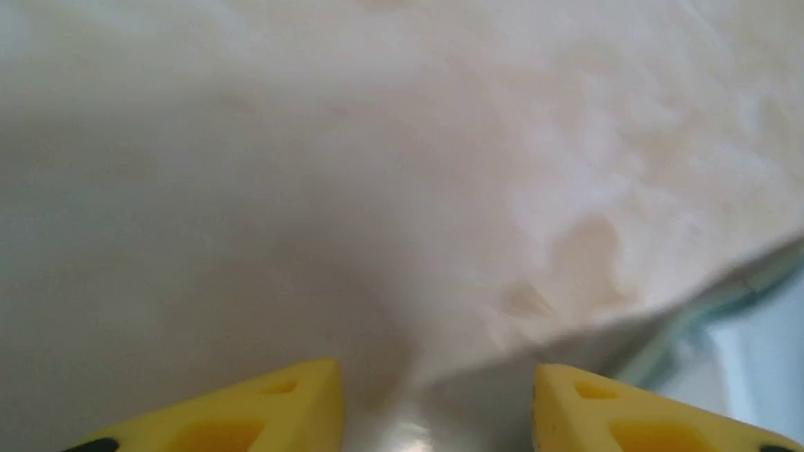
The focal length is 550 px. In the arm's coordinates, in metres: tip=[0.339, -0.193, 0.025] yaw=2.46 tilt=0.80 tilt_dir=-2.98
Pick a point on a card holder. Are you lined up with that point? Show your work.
Card holder: at (777, 329)
Spot straight below the gripper: (402, 374)
Gap right in the picture: about 0.130 m
Gap up in the picture: about -0.001 m
Picture right, in the arm's axes = (cos(yaw), sin(yaw)) = (cos(2.46), sin(2.46)) = (-0.777, 0.630)
Picture up, in the arm's axes = (-sin(yaw), cos(yaw)) = (-0.630, -0.777)
Move = gap right * picture right + gap up * picture up = 0.130 * (-0.777, 0.630) + (-0.001) * (-0.630, -0.777) = (-0.100, 0.083) m
Goal = tip + move = (0.339, -0.193) + (-0.100, 0.083) = (0.239, -0.110) m
Distance to move = sqrt((-0.100)^2 + 0.083^2) = 0.130 m
Lined up (within 0.02 m)? 0.130 >= 0.02, so no
